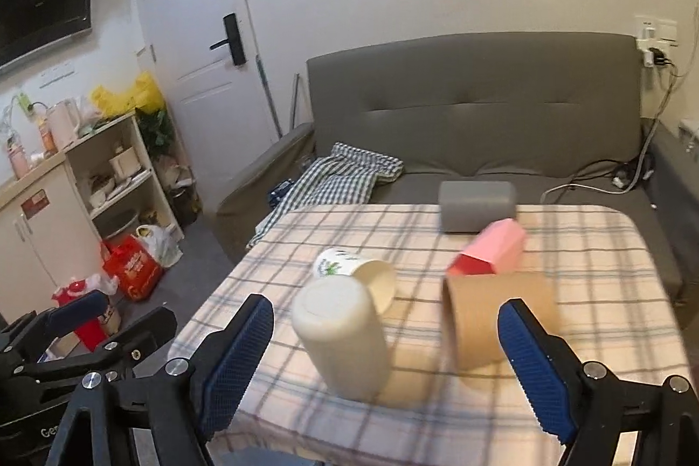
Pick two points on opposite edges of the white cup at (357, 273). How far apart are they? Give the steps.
Physical span ≈ 9.6 cm
Edge pixels: (321, 252), (394, 295)
Span in pixels = √((394 − 321)² + (295 − 252)²) = 85 px
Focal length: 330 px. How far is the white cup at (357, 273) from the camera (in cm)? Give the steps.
Depth = focal length × physical span ÷ span in pixels = 330 × 9.6 ÷ 85 = 37.3 cm
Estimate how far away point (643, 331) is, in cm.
24.6
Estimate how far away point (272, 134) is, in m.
1.466
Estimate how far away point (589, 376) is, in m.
0.067
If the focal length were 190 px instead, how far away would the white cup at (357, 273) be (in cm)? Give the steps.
Depth = focal length × physical span ÷ span in pixels = 190 × 9.6 ÷ 85 = 21.5 cm
